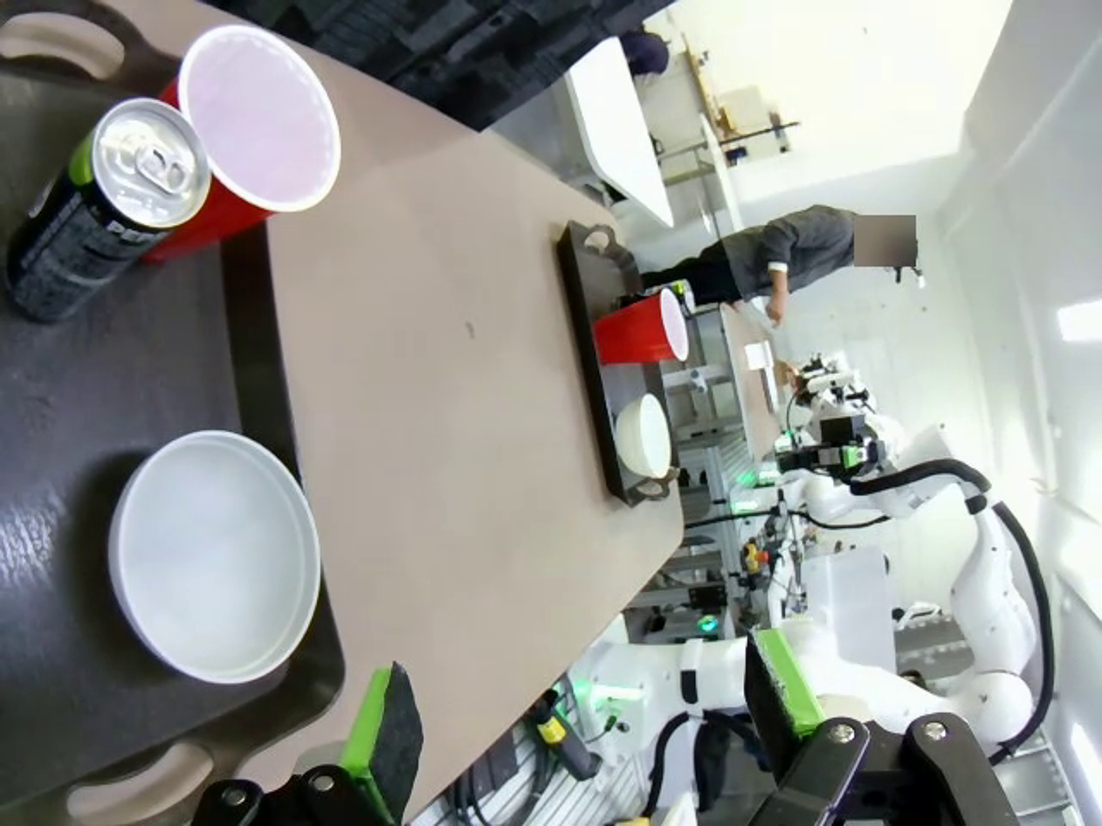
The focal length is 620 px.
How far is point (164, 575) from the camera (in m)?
0.264
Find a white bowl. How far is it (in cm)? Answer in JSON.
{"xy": [216, 554], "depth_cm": 29.5}
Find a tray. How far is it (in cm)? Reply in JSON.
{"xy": [169, 353], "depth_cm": 29.8}
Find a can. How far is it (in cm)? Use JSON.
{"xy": [135, 179], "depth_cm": 18.5}
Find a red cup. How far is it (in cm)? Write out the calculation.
Pixel: (641, 334)
Endpoints: (594, 330), (683, 324)
Span in the image = sqrt((683 - 594)^2 + (330 - 324)^2) = 89 px
True span ≈ 12.7 cm
Depth = focal length * true span / span in the image = 620 * 12.7 / 89 = 88.5 cm
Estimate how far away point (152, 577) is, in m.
0.257
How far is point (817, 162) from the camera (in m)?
3.600
